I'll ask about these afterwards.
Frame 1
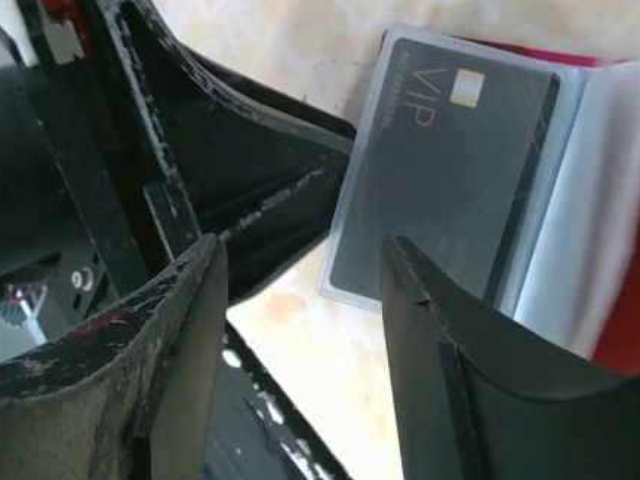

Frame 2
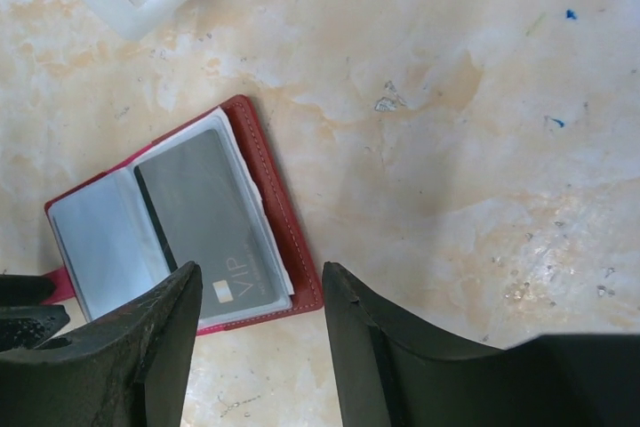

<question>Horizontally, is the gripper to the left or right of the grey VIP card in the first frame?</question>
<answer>left</answer>
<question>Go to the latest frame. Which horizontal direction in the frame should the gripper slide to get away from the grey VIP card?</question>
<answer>right</answer>
